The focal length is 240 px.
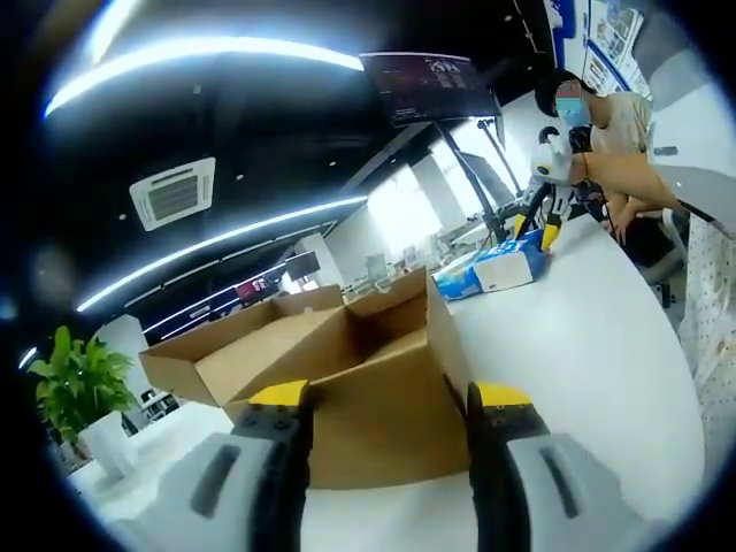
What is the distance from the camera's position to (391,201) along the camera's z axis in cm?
519.0

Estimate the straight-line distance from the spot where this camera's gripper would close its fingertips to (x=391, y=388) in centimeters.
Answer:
2.8

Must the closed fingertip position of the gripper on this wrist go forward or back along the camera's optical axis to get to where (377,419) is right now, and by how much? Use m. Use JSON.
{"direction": "back", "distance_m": 0.024}

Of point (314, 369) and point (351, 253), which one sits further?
point (351, 253)

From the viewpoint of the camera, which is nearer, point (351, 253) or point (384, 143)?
point (384, 143)

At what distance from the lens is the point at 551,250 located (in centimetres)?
41.7

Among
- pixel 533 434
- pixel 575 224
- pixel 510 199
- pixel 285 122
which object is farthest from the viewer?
pixel 285 122

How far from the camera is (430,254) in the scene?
450.2 centimetres

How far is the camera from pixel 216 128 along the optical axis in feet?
4.93

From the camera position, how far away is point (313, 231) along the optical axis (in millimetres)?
5665

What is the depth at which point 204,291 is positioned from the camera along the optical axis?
14.992ft

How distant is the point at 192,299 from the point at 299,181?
3883 millimetres

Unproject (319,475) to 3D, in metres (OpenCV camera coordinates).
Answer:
(-0.042, 0.125, 0.113)

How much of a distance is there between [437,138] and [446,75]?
419.5 cm

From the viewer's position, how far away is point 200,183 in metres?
1.80

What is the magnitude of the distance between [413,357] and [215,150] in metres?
2.74

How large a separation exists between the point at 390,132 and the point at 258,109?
8.135ft

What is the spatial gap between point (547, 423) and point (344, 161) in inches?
168.18

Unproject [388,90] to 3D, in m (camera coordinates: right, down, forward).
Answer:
(0.012, -0.653, 0.648)

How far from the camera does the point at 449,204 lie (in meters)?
4.54

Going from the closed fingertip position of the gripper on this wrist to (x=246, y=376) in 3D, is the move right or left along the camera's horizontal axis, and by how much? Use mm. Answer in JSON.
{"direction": "left", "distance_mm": 102}

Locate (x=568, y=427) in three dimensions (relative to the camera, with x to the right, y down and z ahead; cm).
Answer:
(10.9, 8.8, 9.2)

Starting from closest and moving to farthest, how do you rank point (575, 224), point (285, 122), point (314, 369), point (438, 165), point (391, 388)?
point (391, 388) < point (314, 369) < point (575, 224) < point (285, 122) < point (438, 165)

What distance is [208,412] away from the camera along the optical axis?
44.4 cm

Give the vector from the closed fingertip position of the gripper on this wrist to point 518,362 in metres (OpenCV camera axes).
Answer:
(0.123, 0.024, 0.061)

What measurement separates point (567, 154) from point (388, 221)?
515.4 centimetres

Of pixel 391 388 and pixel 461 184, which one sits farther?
pixel 461 184
